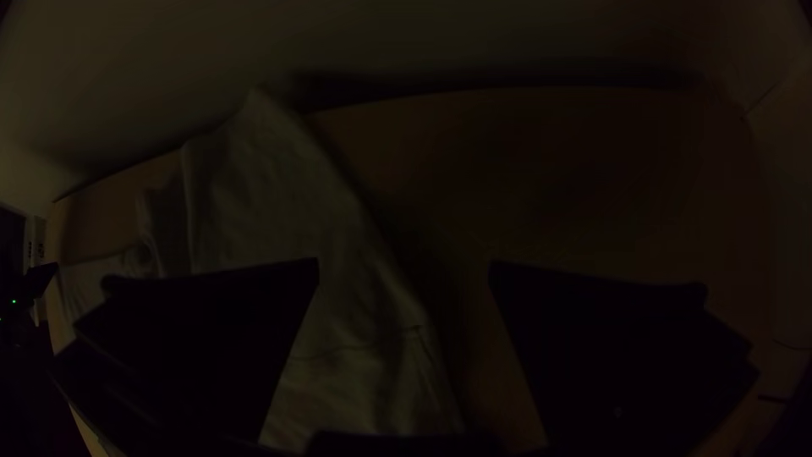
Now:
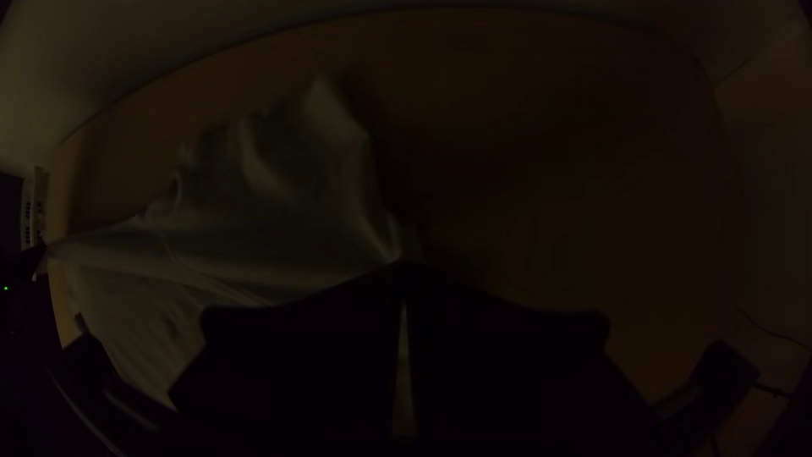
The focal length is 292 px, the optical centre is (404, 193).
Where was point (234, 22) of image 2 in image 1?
[206, 102]
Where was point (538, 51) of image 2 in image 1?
[606, 149]
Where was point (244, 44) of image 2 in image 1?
[218, 136]
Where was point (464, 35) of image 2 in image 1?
[513, 132]
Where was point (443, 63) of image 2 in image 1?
[488, 183]
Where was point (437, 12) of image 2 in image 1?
[473, 94]
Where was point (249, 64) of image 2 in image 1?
[224, 169]
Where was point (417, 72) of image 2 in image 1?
[451, 199]
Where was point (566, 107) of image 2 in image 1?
[638, 229]
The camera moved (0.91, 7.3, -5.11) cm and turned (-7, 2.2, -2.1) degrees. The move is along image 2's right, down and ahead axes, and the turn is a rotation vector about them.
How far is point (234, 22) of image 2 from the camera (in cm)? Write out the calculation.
In image 1: (206, 102)
Lens distortion: too large to triangulate
Depth by eye ≈ 22.2 cm
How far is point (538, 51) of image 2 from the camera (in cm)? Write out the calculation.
In image 1: (606, 149)
Lens distortion: too large to triangulate
Depth by eye ≈ 19.2 cm
